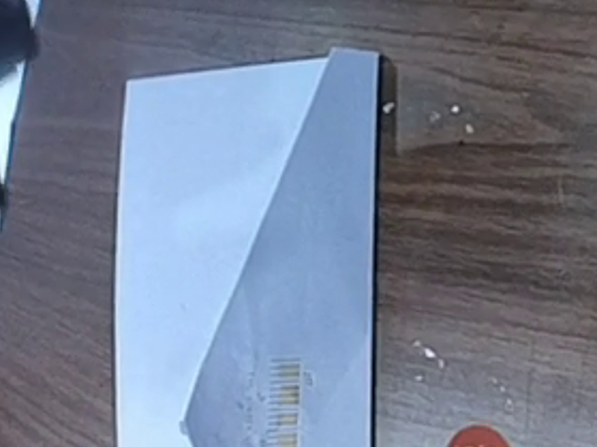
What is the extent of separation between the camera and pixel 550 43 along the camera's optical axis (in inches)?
7.54

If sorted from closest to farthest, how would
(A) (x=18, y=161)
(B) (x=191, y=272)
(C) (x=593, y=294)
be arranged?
(C) (x=593, y=294) < (B) (x=191, y=272) < (A) (x=18, y=161)

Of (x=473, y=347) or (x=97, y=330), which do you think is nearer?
(x=473, y=347)

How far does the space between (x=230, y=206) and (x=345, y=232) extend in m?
0.046

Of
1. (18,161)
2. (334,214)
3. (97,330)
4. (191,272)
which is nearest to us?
(334,214)

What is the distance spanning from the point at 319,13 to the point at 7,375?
0.222 meters

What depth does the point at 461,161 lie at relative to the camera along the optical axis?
0.675ft

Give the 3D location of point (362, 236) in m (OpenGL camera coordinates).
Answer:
(0.020, -0.004, -0.222)

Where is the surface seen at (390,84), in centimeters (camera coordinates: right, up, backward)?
(2.8, 4.3, -21.9)

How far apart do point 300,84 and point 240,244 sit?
58 mm

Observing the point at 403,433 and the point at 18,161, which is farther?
the point at 18,161

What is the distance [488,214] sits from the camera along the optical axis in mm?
201

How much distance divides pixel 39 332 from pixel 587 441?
0.230 metres

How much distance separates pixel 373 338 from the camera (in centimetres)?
21.9

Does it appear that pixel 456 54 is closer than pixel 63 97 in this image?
Yes

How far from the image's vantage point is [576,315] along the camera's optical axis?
7.32 inches

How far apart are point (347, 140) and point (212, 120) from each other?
0.056m

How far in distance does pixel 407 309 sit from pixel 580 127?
73 millimetres

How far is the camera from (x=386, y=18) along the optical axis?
221 millimetres

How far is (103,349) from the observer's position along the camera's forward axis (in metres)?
0.285

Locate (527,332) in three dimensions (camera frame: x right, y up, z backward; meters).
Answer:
(0.062, -0.031, -0.193)

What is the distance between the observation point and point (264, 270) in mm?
242

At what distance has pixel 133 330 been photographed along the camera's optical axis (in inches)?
10.85
